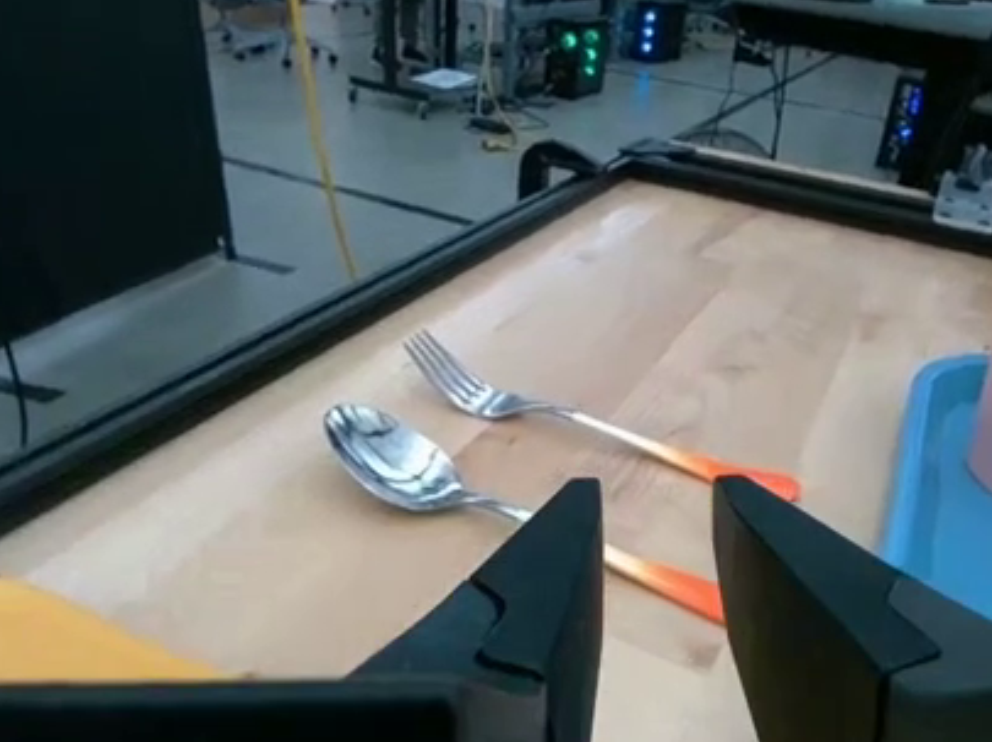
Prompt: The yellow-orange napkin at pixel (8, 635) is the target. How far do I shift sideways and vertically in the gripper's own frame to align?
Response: left by 19.4 cm; down by 11.3 cm

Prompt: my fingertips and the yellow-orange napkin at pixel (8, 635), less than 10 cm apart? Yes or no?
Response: no

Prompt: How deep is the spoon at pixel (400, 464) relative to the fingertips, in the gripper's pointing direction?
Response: 20.0 cm

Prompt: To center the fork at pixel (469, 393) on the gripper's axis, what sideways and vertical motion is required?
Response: left by 6.7 cm; down by 9.8 cm

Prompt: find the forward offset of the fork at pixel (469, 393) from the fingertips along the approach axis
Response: 28.3 cm

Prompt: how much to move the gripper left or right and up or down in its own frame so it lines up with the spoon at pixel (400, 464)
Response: left by 8.5 cm; down by 9.7 cm

